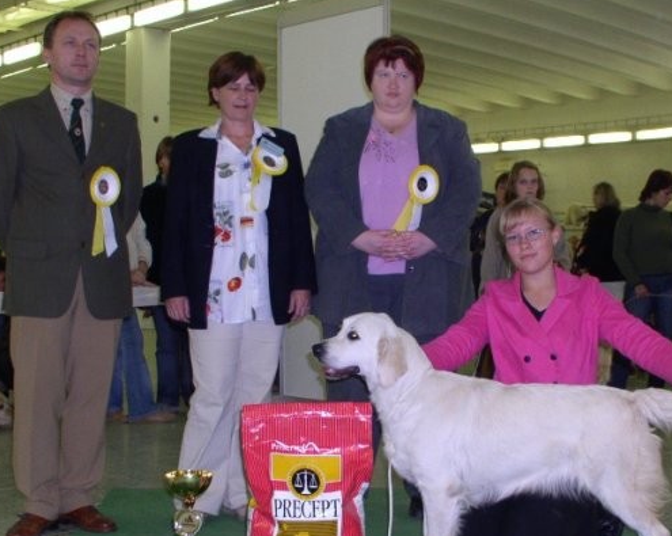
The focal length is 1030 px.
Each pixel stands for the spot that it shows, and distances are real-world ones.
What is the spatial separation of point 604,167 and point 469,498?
17.9 metres

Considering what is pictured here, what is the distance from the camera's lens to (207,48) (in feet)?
47.4

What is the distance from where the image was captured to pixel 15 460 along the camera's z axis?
3.62m

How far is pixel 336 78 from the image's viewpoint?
619cm

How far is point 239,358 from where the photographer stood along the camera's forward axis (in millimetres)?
3697

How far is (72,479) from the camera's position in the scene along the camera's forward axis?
3686mm

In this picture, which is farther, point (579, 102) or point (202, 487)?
point (579, 102)

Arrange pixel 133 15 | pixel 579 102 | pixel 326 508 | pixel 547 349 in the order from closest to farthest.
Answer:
pixel 326 508, pixel 547 349, pixel 133 15, pixel 579 102

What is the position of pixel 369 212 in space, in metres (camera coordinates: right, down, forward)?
(0.12, -0.19, 3.52)

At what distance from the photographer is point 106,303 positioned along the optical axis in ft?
11.9

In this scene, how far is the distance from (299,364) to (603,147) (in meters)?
14.6

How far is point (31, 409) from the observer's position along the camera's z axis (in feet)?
11.7

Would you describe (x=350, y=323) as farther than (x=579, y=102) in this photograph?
No

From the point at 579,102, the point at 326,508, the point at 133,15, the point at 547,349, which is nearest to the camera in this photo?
the point at 326,508

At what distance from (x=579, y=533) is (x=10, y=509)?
2.26 metres

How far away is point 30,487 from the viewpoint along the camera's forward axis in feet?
11.8

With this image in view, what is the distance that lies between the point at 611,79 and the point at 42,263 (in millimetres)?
14674

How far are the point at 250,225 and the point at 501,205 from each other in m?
2.75

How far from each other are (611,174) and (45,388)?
17632 millimetres

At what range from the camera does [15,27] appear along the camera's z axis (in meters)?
11.8

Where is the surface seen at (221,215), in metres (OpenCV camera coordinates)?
(-0.40, -0.19, 3.64)

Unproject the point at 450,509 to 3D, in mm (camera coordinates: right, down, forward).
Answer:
(321, 681, 2873)

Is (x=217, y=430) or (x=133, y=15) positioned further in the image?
(x=133, y=15)
